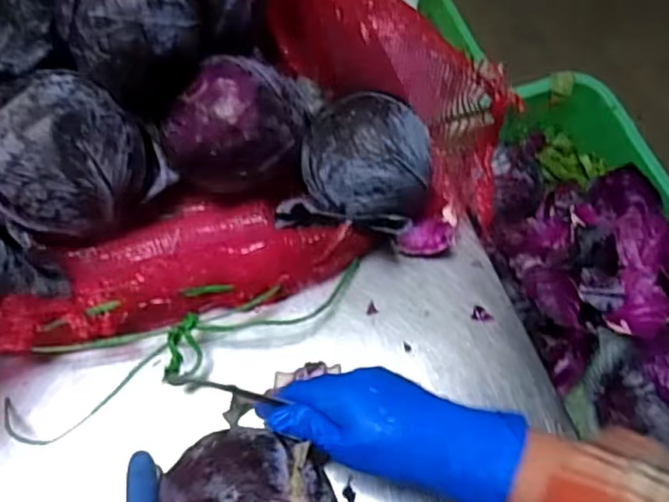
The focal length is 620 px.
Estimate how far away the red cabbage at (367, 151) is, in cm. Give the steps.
Edges: (371, 91), (370, 225)
True size: about 11.4 cm
Size in pixels = sqrt((371 - 370)^2 + (225 - 91)^2) = 134 px
Depth = focal length * true size / size in pixels = 620 * 11.4 / 134 = 52.7 cm
